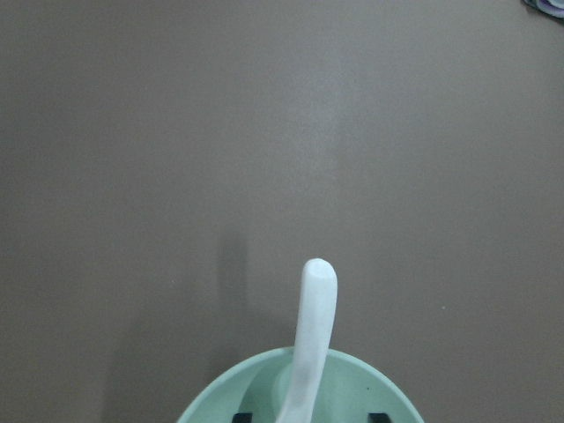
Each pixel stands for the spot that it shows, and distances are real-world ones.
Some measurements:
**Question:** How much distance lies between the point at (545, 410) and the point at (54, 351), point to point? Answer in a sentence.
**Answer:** That's roughly 0.309 metres.

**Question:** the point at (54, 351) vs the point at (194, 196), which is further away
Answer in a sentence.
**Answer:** The farther one is the point at (194, 196).

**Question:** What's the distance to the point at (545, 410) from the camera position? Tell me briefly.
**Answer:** About 0.276 metres.

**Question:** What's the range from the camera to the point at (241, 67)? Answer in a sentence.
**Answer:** The depth is 0.303 metres.

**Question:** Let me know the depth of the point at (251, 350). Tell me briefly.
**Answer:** 0.235 metres from the camera.

